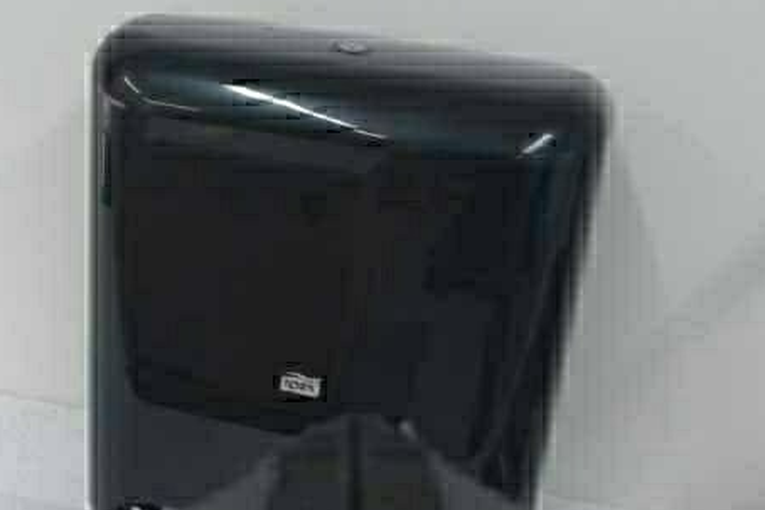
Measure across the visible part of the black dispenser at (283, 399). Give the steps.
Real size ≈ 28.2 cm
Endpoints: (91, 397), (549, 402)
Apparent size = √((549 − 91)² + (402 − 397)²) = 458 px
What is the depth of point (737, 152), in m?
0.73
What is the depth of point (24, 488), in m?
0.92
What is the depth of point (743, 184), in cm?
73.7
